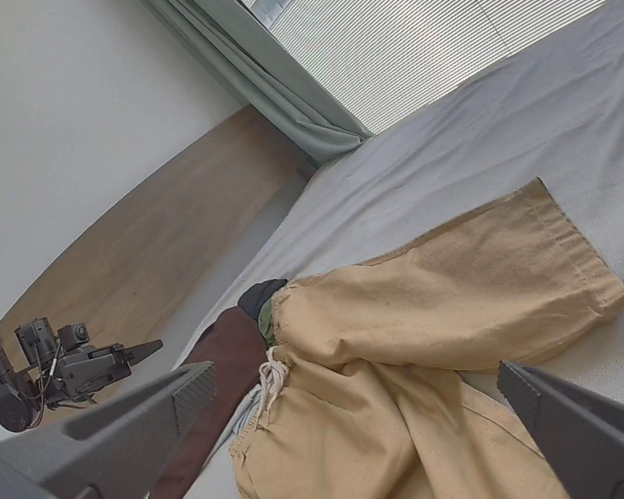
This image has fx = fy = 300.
deeper of the spot at <386, 386> and the spot at <235, 268> = the spot at <235, 268>
the spot at <243, 282> camera depth = 96.3 cm
the spot at <444, 8> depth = 82.3 cm
